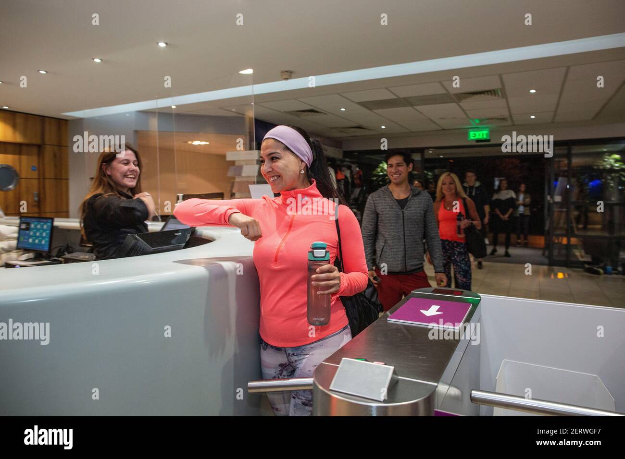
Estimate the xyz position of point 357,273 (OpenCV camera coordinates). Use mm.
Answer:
(158, 155, 1481)

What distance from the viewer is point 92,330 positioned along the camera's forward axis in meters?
0.99

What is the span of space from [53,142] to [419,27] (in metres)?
7.67

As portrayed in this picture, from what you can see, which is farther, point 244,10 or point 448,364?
point 244,10

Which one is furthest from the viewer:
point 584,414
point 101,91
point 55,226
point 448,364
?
point 101,91

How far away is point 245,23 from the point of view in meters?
3.71

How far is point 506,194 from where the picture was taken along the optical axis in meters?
8.88

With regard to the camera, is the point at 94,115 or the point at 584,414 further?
the point at 94,115

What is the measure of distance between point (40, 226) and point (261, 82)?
3.27 metres

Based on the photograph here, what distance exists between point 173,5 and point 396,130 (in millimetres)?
6451

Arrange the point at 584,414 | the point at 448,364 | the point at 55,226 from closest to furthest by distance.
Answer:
1. the point at 584,414
2. the point at 448,364
3. the point at 55,226

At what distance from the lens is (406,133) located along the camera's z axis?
9.38 meters

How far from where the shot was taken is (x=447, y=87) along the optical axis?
560 centimetres

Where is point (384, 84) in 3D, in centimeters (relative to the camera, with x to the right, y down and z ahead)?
(94, -189, 548)

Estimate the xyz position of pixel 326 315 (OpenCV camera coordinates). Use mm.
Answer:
(46, 277, 1358)

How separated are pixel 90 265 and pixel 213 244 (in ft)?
2.02

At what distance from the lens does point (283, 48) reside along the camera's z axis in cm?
436

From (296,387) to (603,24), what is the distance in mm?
4280

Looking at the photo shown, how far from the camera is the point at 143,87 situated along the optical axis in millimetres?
5934

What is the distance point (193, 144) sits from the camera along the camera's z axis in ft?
14.6

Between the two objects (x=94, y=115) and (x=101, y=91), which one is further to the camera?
(x=94, y=115)

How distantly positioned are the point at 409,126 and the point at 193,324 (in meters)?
8.07

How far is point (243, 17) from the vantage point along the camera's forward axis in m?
3.59
